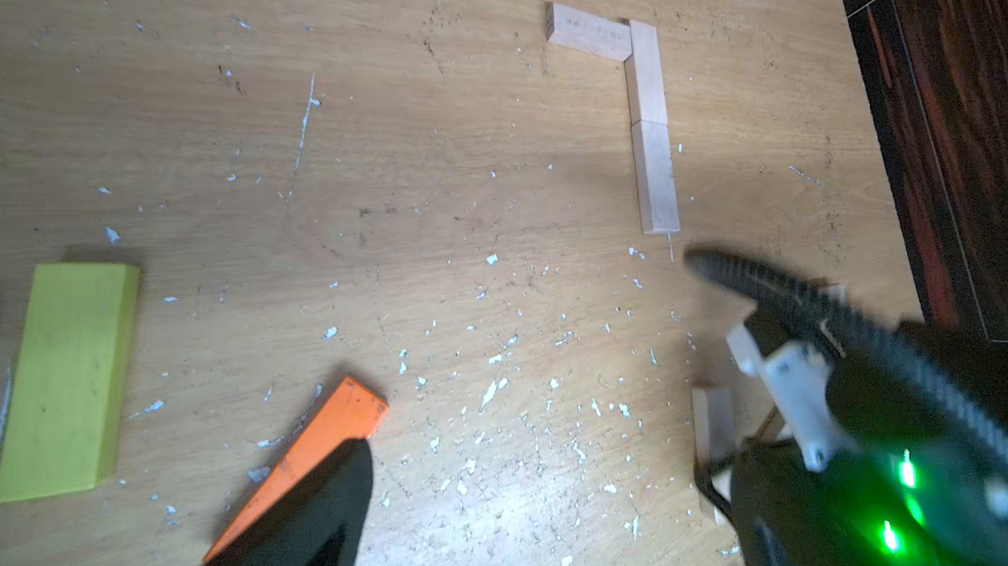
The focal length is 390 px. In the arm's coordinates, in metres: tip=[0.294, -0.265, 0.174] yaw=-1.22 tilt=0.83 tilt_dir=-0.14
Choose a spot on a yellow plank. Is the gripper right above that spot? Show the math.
Yellow plank: pixel (87, 323)
Where the gripper would land: (420, 387)
Error right in the picture ≈ -0.146 m
Error up in the picture ≈ 0.033 m
Picture right, in the arm's axes = (cos(yaw), sin(yaw)) = (cos(-1.22), sin(-1.22)) = (0.344, -0.939)
Picture up, in the arm's axes = (-sin(yaw), cos(yaw)) = (0.939, 0.344)
Move = error right · picture right + error up · picture up = -0.146 · (0.344, -0.939) + 0.033 · (0.939, 0.344) = (-0.019, 0.148) m
New position = tip + move = (0.294, -0.265) + (-0.019, 0.148) = (0.275, -0.117) m
Length of the move = √((-0.019)² + 0.148²) = 0.149 m
Lined up (within 0.02 m)? 0.149 ≥ 0.02, so no
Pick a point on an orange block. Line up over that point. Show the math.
Orange block: pixel (351, 413)
Where the gripper would land: (420, 387)
Error right in the picture ≈ -0.038 m
Error up in the picture ≈ -0.010 m
Picture right, in the arm's axes = (cos(yaw), sin(yaw)) = (cos(-1.22), sin(-1.22)) = (0.344, -0.939)
Picture up, in the arm's axes = (-sin(yaw), cos(yaw)) = (0.939, 0.344)
Move = error right · picture right + error up · picture up = -0.038 · (0.344, -0.939) + (-0.010) · (0.939, 0.344) = (-0.022, 0.032) m
New position = tip + move = (0.294, -0.265) + (-0.022, 0.032) = (0.272, -0.233) m
Length of the move = √((-0.022)² + 0.032²) = 0.039 m
Lined up already (within 0.02 m)? 0.039 ≥ 0.02, so no
